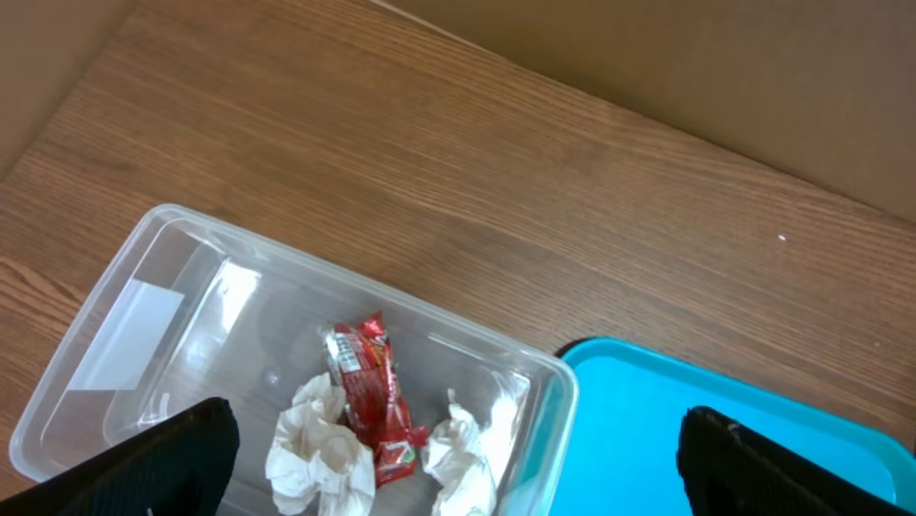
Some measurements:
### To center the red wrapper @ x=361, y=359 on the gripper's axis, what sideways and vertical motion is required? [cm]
7.6 centimeters to the left, 15.5 centimeters down

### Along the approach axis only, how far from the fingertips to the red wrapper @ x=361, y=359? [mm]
219 millimeters

